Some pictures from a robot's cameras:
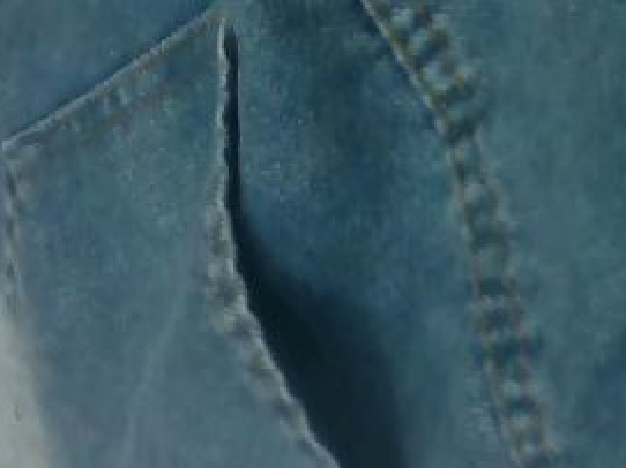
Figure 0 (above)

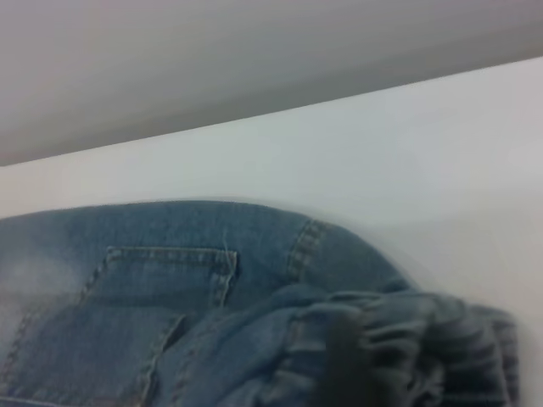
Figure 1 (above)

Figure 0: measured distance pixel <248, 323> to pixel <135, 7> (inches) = 2.3
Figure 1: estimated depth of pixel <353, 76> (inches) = 14.5
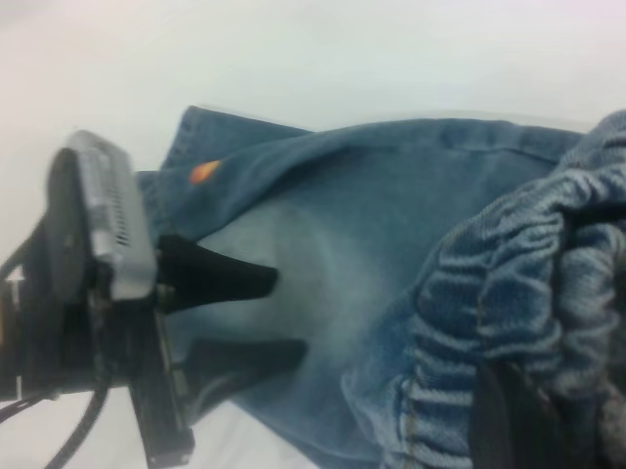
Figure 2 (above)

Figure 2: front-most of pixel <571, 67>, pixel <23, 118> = pixel <571, 67>
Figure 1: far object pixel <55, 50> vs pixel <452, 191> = pixel <55, 50>
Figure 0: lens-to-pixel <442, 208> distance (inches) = 7.4
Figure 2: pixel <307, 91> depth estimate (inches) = 16.4
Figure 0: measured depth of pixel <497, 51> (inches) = 6.7
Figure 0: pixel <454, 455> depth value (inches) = 7.8
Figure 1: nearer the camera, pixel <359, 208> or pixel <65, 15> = pixel <359, 208>
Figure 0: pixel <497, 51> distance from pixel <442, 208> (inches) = 1.1
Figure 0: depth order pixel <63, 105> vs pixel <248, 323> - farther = pixel <63, 105>
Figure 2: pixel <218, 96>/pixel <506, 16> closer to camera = pixel <506, 16>
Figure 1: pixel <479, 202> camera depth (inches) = 8.4
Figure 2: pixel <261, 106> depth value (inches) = 17.2
